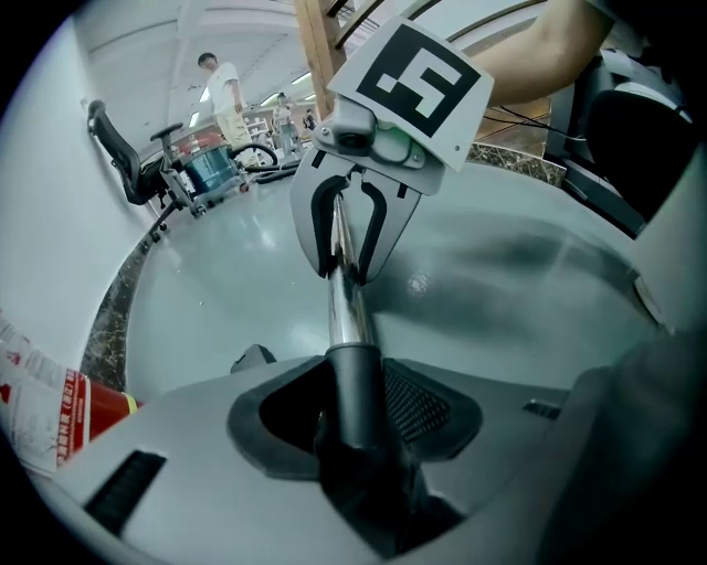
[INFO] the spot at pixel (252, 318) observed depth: 20.3 cm
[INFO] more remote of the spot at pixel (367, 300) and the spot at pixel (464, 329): the spot at pixel (367, 300)
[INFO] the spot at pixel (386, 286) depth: 20.9 cm
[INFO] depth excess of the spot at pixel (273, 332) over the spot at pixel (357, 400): 10.4 cm
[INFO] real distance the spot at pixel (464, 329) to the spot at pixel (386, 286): 10.4 cm
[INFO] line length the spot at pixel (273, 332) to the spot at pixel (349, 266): 12.4 cm
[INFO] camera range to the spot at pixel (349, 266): 15.9 cm
